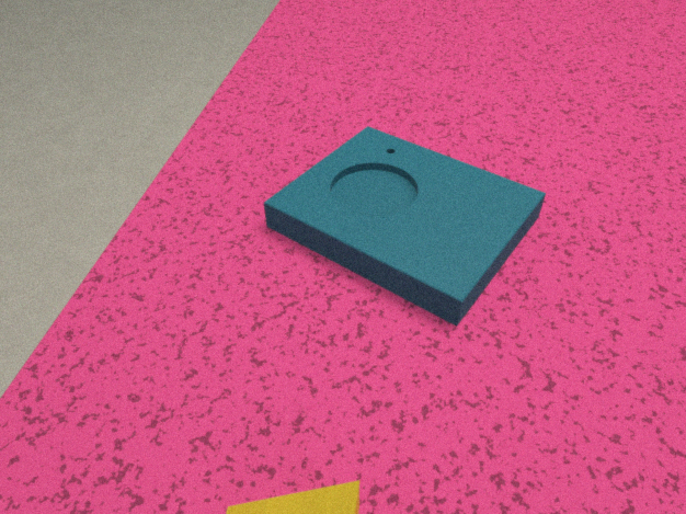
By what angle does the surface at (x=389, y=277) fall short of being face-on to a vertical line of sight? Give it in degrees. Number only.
90
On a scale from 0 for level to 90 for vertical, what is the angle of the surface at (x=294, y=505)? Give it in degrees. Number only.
39
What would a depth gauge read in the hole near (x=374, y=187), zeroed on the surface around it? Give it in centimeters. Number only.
0.5
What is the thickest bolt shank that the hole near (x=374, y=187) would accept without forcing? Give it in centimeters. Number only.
4.7
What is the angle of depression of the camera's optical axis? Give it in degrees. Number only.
44
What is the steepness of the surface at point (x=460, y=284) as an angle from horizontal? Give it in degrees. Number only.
0
